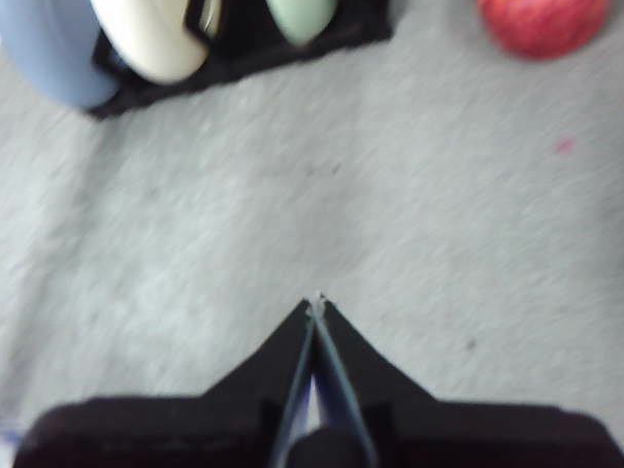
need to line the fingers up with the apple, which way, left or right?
Right, judging by the image.
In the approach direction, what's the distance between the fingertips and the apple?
7.1in more.
